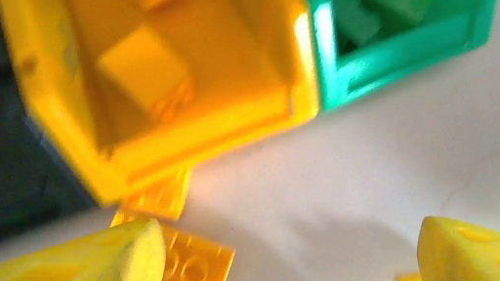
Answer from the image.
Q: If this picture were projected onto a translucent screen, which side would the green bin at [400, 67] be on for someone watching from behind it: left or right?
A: left
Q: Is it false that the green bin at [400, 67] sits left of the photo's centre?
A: yes
